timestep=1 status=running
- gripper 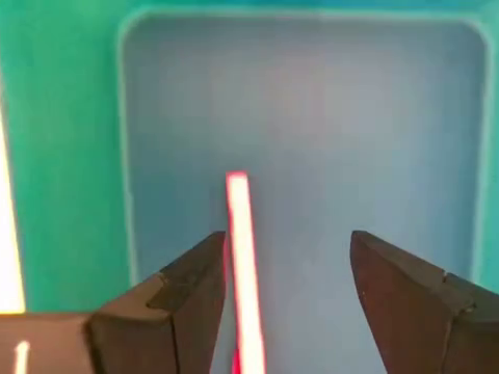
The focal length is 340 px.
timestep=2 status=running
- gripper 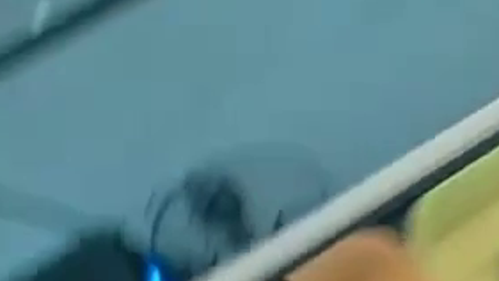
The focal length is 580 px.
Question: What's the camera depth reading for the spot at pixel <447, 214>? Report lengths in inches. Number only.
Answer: 9.6

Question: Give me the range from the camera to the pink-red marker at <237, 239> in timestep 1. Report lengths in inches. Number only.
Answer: 5.8

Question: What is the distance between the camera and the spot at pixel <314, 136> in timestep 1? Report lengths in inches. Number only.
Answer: 5.9

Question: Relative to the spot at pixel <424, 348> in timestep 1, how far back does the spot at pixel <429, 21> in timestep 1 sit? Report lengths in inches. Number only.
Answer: 3.2

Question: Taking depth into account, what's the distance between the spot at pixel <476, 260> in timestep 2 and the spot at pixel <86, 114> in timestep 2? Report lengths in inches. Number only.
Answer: 48.1

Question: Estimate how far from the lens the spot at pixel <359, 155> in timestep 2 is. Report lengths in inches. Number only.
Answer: 47.3

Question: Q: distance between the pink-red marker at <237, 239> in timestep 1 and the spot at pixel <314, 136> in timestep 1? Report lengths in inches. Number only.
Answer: 2.2

